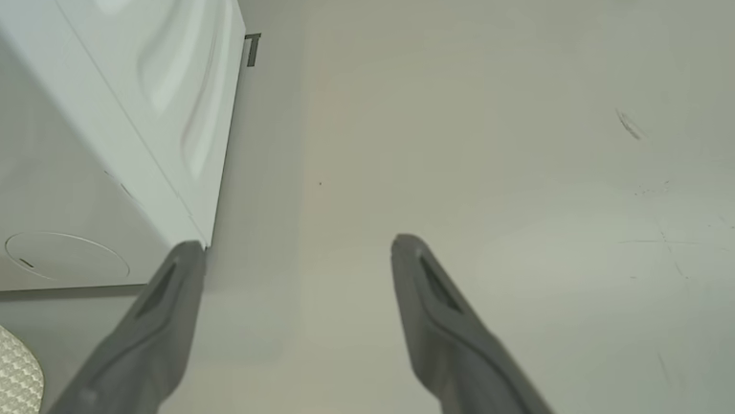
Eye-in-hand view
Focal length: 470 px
**Which is the more distant of the spot at pixel 65,342 and the spot at pixel 67,46?**
The spot at pixel 65,342.

**Would you say the spot at pixel 244,82 lies more than 80cm from where the camera is?**
No.

**i need the depth for the spot at pixel 234,343
Report lengths in centimetres. A rough figure will do.**
44cm.

**depth from camera for the spot at pixel 537,57
Report lengths in centimetres. A rough figure will do.**
64cm.

**Which is closer to where the photo was taken from, the spot at pixel 124,195 or the spot at pixel 574,235?**
The spot at pixel 124,195.

